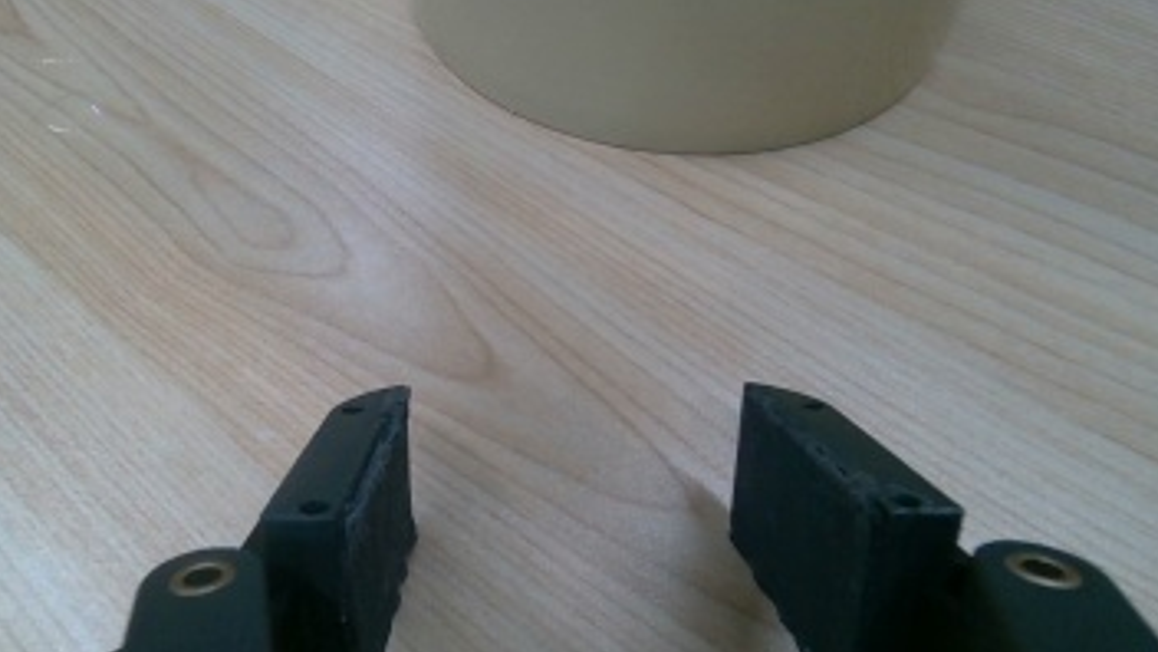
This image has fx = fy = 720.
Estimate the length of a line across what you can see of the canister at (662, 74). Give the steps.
Physical size ≈ 10.5 cm
Endpoints: (455, 74), (926, 74)
Apparent size = 926 - 455 = 471 px
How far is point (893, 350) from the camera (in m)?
0.126
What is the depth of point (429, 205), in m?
0.145
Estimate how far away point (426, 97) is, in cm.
16.3
